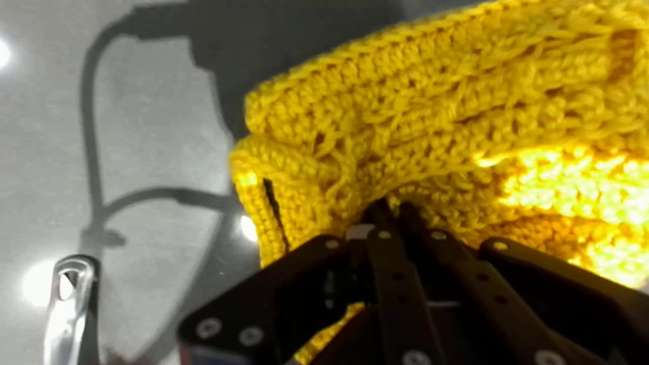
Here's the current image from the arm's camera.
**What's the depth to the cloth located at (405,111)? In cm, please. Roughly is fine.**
Approx. 14 centimetres

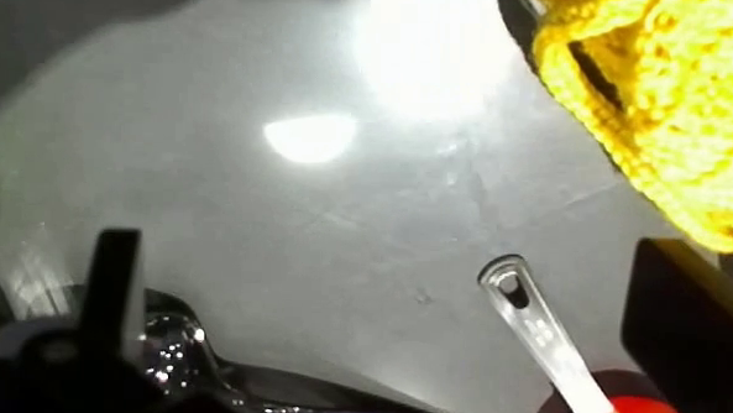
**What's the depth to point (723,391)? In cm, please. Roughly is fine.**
Approx. 14 centimetres

